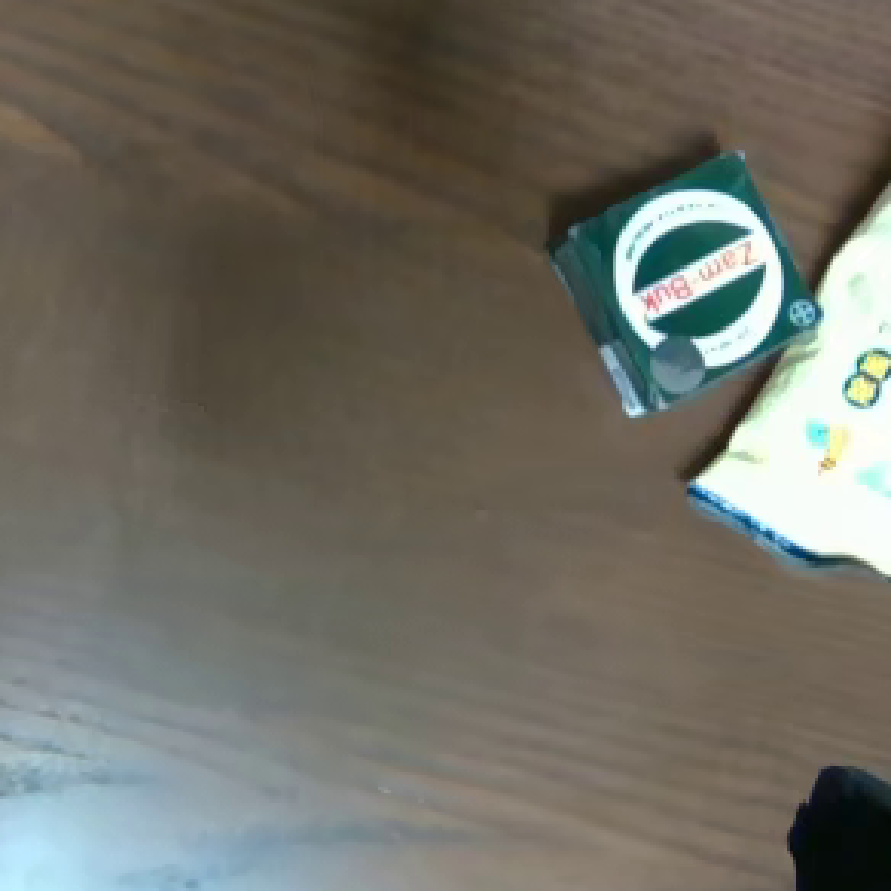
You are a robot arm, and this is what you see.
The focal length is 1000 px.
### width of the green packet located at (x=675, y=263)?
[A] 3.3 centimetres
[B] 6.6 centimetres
B

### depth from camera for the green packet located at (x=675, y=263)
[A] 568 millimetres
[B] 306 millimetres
B

